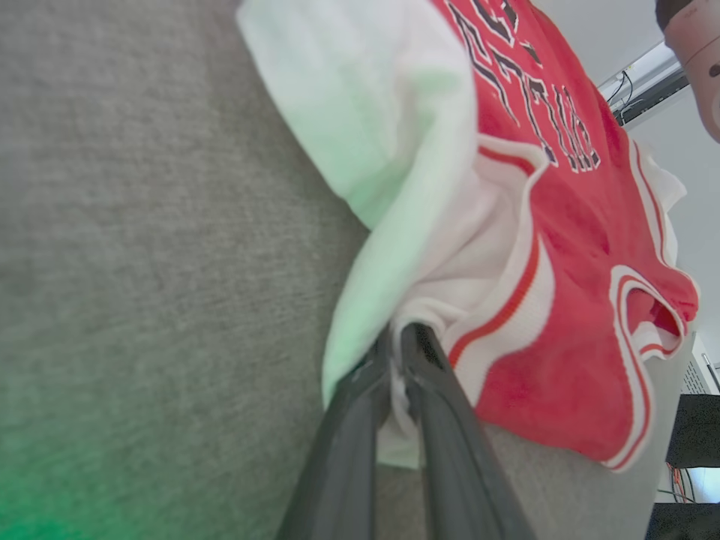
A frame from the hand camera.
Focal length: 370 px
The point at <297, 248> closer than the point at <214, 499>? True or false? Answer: False
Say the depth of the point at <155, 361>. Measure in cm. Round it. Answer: 7
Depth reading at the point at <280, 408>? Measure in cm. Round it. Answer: 7
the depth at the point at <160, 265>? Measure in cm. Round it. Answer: 7
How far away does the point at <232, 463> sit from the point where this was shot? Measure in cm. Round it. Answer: 7
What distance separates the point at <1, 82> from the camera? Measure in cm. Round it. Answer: 7
